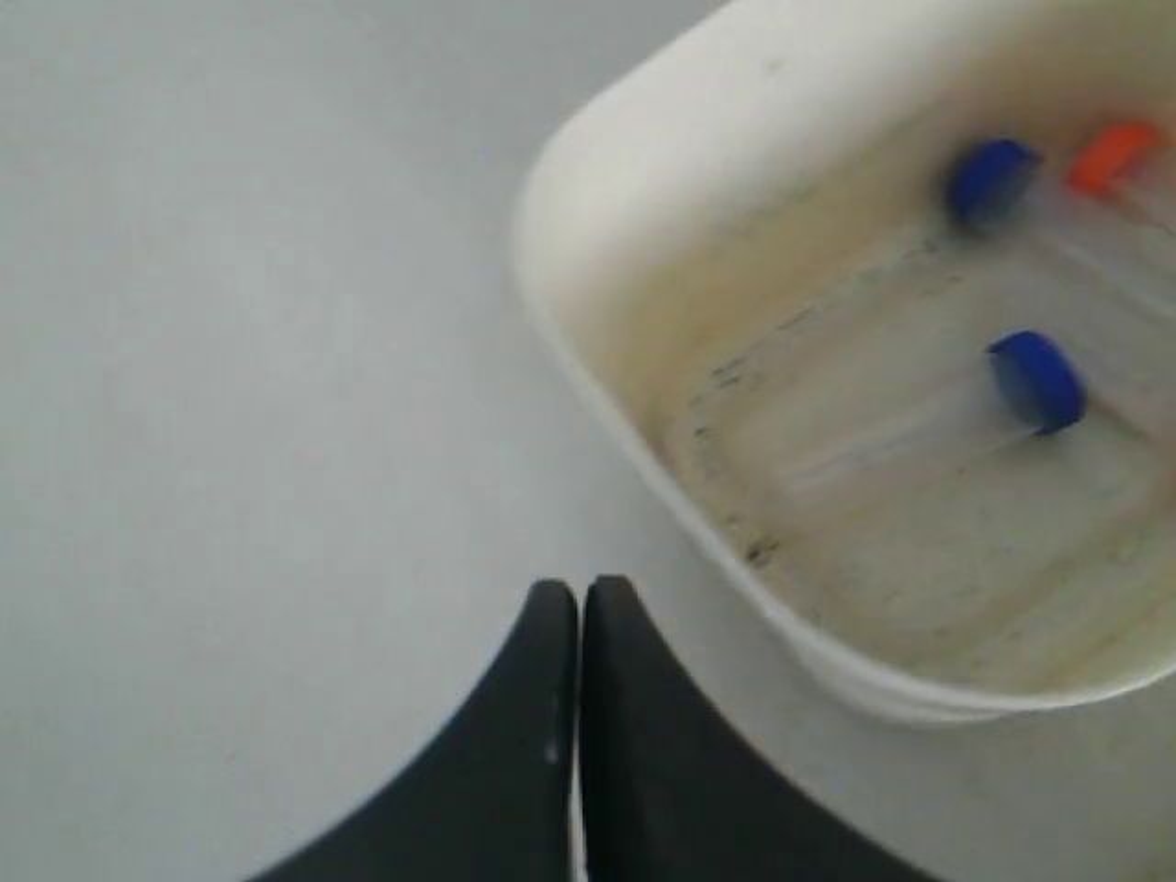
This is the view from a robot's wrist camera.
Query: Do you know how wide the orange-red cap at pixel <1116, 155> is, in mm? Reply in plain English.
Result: In reality, the orange-red cap at pixel <1116, 155> is 18 mm wide.
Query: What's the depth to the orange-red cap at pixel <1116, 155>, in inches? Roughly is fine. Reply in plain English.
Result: The orange-red cap at pixel <1116, 155> sits 13 in from the camera.
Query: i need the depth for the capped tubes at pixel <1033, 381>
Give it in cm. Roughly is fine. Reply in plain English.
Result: The distance from the camera to the capped tubes at pixel <1033, 381> is 31 cm.
